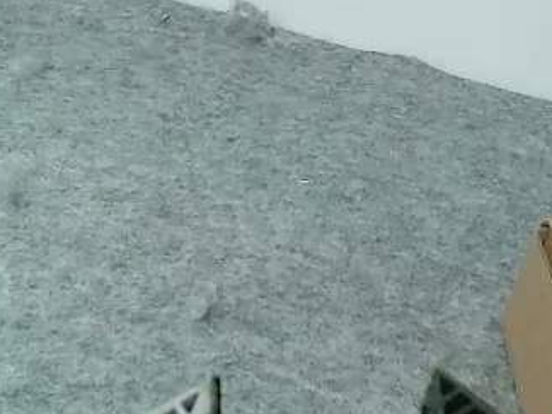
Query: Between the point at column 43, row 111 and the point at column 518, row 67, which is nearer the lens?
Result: Looks like the point at column 43, row 111.
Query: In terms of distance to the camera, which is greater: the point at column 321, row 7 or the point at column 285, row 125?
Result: The farther one is the point at column 321, row 7.
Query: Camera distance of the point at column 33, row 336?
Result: Depth: 278 millimetres.
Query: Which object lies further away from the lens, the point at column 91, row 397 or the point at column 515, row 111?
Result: The point at column 515, row 111 is the farther one.
